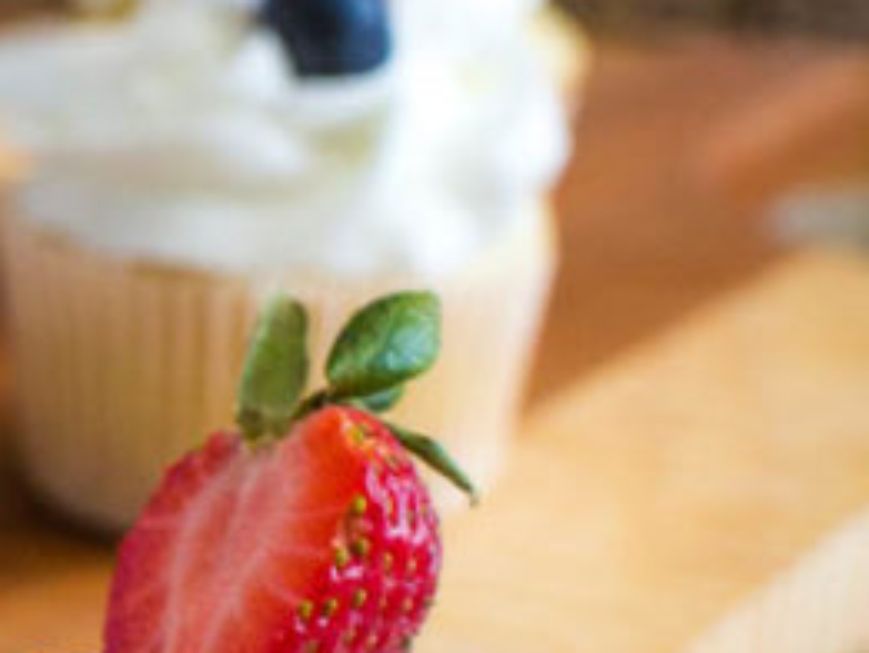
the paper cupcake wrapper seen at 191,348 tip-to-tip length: 59 mm
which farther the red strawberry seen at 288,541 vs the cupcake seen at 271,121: The cupcake
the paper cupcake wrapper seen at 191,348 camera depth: 470 mm
